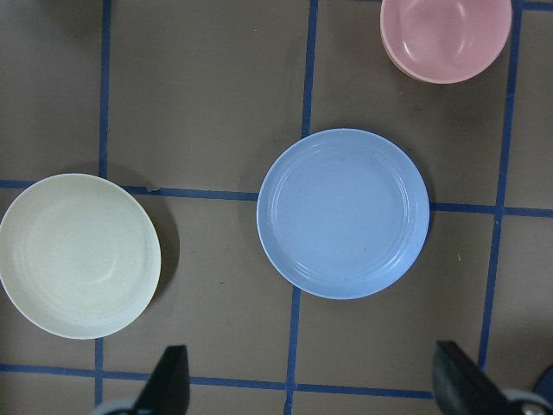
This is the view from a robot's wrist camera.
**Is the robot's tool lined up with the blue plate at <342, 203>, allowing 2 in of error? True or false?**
false

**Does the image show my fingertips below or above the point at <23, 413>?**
above

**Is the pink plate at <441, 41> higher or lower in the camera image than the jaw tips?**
higher

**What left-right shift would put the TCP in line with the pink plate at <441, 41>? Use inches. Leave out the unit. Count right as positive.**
6.9

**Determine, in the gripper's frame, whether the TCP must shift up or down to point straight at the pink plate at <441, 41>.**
up

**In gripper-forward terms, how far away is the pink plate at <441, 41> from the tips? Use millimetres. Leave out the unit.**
331

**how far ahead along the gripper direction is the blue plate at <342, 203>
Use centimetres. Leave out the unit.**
33.2

